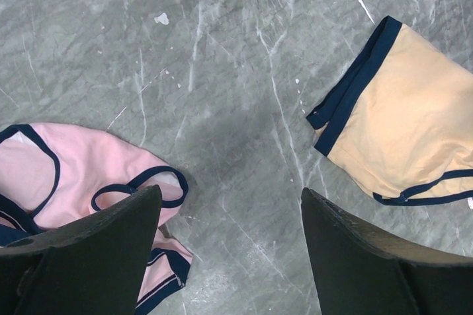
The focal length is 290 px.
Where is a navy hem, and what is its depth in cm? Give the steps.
Position in the image: (333, 111)
Edges: (323, 126), (388, 16)
Apparent size = sqrt((388 - 323)^2 + (126 - 16)^2) = 128 px
Physical size ≈ 12.3 cm
Depth = focal length * physical size / apparent size = 290 * 12.3 / 128 = 27.9 cm
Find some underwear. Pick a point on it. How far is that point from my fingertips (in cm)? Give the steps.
Where the fingertips would meet: pixel (230, 193), depth ≈ 14.9 cm
Underwear: pixel (417, 125), depth ≈ 27.7 cm
Ahead = object depth - fingertip depth = 27.7 - 14.9 = 12.8 cm
Right of the fingertips ≈ 17.7 cm
Down from the fingertips ≈ -5.1 cm
Distance = sqrt(ahead^2 + right^2 + down^2) = sqrt(12.8^2 + 17.7^2 + (-5.1)^2) = 22.4 cm
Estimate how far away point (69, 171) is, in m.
0.23
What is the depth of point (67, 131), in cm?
22.9
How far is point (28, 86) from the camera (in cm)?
24.3
